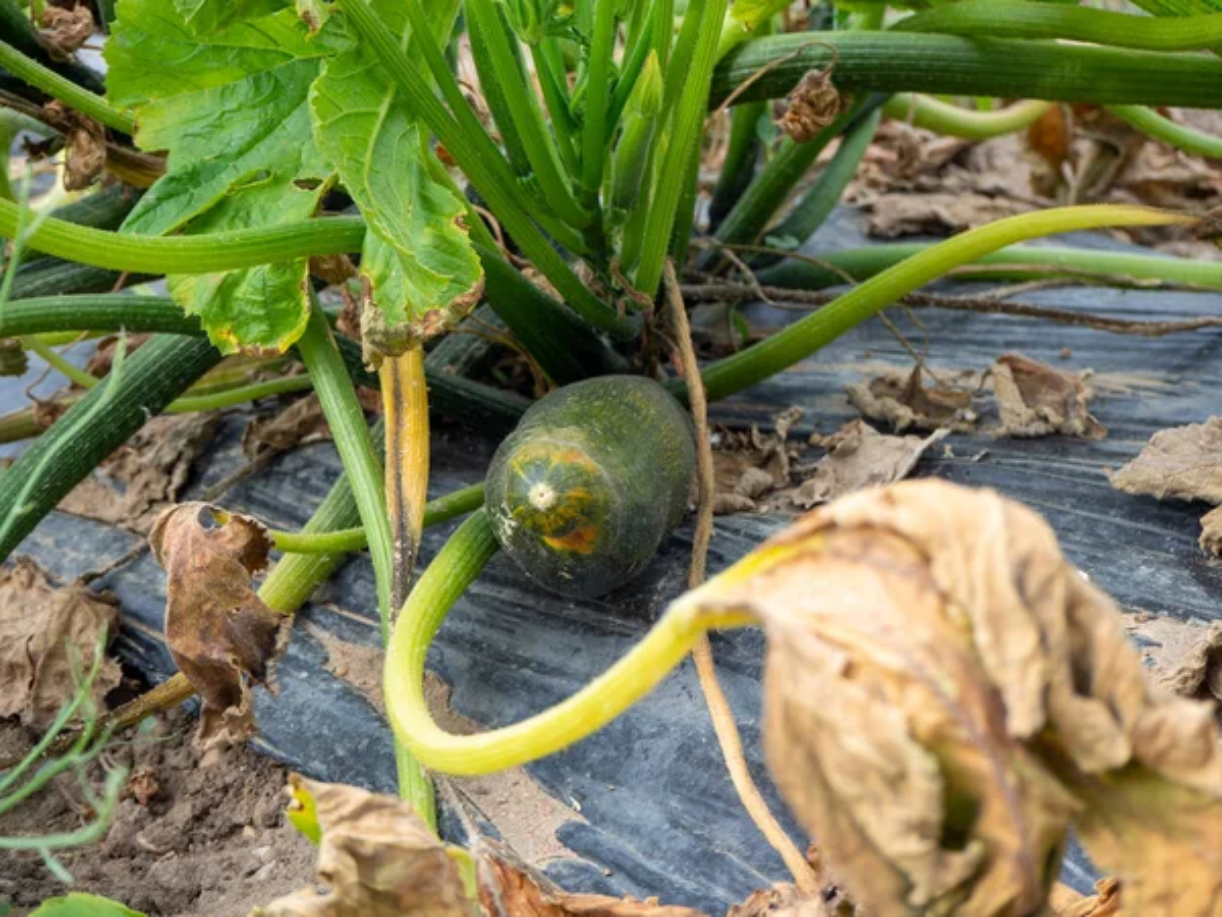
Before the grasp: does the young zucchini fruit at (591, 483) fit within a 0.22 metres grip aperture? Yes
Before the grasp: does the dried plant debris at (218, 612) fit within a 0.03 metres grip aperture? No
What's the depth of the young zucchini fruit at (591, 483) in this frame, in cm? ~83.6 centimetres
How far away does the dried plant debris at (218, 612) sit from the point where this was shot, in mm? ~808 millimetres
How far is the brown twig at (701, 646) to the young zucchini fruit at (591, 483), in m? ~0.083 metres
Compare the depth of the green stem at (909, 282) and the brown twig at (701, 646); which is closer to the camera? The brown twig
